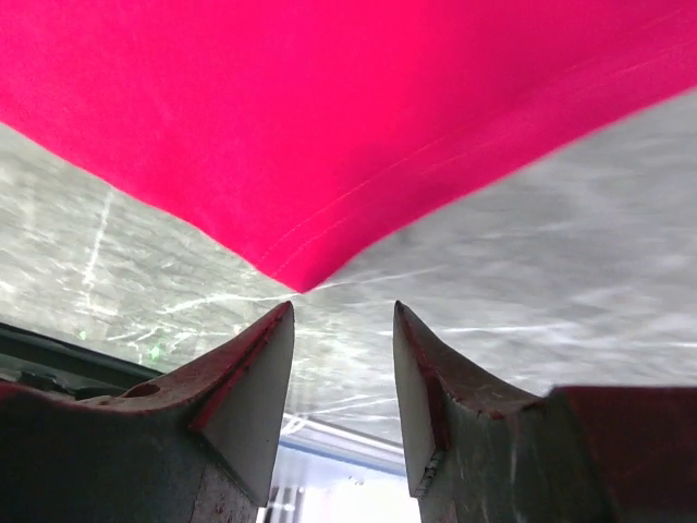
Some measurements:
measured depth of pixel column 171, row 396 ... 7.1 centimetres.
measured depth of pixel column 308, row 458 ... 40.2 centimetres.
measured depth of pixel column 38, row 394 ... 3.7 centimetres.
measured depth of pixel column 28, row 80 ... 10.5 centimetres.
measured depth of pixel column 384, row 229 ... 14.0 centimetres.
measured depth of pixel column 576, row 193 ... 12.2 centimetres.
